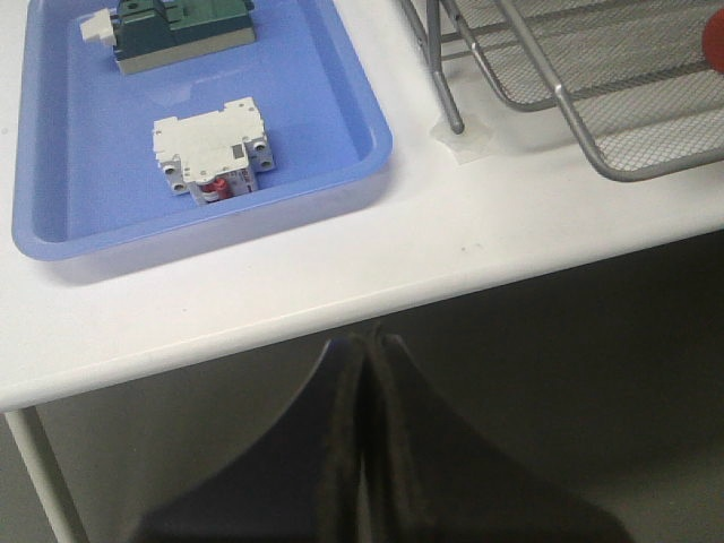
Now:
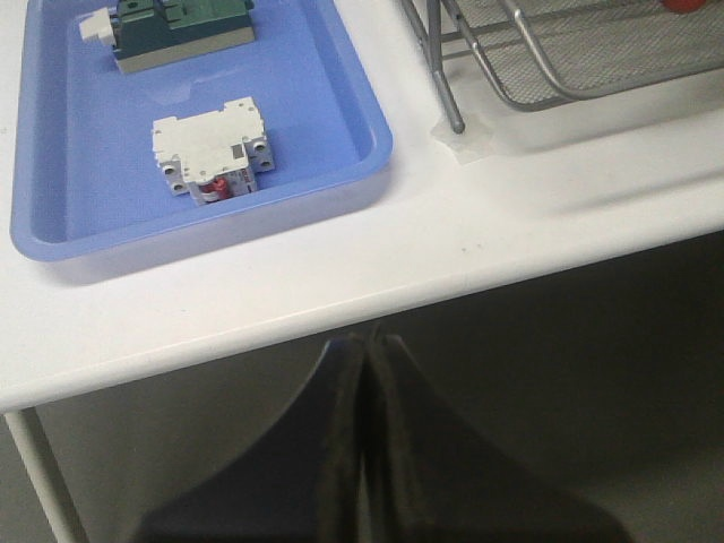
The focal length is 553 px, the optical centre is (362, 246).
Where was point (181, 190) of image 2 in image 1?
[182, 190]
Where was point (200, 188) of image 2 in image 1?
[201, 188]
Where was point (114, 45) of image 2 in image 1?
[115, 46]
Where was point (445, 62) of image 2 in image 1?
[444, 63]
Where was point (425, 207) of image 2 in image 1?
[425, 207]
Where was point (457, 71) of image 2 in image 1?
[456, 72]
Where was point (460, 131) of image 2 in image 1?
[460, 131]
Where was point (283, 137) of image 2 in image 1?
[283, 137]
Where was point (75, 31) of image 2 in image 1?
[76, 32]
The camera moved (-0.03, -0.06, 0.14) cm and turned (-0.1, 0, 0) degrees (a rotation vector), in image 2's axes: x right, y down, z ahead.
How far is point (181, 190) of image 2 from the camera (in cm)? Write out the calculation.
In image 1: (182, 190)
Lens distortion: small
Corrected for the turn = (182, 190) rotated by (0.1, 0, 0) degrees = (182, 189)
Shift in x = 182 - 181 = 1 px, too small to triangulate
Estimated depth: about 39.7 cm
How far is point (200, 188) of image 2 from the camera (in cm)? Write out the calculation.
In image 1: (201, 188)
Lens distortion: small
Corrected for the turn = (201, 188) rotated by (0.1, 0, 0) degrees = (201, 187)
Shift in x = 201 - 200 = 1 px, too small to triangulate
Estimated depth: about 36.9 cm
